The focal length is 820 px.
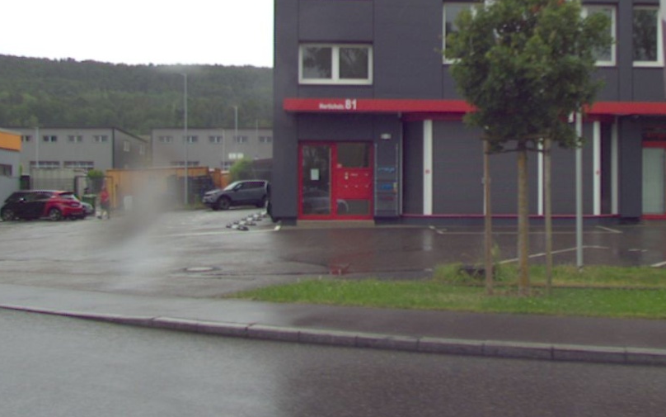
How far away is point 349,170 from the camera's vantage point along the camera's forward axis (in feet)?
87.8

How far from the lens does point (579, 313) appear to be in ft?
26.6

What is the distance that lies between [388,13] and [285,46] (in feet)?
10.3

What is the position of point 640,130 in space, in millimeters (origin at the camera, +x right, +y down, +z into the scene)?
(9156, -2229, 23920)

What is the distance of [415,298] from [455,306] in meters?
1.00

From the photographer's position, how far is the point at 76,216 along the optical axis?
40747mm

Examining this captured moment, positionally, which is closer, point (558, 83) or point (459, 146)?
point (558, 83)

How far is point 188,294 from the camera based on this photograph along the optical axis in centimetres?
1118

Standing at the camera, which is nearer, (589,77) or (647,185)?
(589,77)

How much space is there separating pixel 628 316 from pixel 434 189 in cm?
1558

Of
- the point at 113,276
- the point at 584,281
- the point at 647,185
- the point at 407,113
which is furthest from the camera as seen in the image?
the point at 647,185

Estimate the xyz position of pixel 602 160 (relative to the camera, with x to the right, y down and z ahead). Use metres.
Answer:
(7.86, -1.35, 23.56)

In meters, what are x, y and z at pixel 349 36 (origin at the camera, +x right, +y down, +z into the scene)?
(0.51, -4.87, 23.81)

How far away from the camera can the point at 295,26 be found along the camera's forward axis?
78.0ft

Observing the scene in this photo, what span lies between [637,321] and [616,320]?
202 millimetres

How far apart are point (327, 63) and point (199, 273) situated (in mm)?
16091

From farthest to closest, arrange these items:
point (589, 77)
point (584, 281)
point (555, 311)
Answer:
1. point (584, 281)
2. point (589, 77)
3. point (555, 311)

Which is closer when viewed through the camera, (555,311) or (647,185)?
(555,311)

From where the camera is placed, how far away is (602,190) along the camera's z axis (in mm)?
23571

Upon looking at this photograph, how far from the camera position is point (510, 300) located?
9.37 m

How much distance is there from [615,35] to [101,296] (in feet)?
23.7

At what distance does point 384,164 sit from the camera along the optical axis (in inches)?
939

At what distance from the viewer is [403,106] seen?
22.9 m
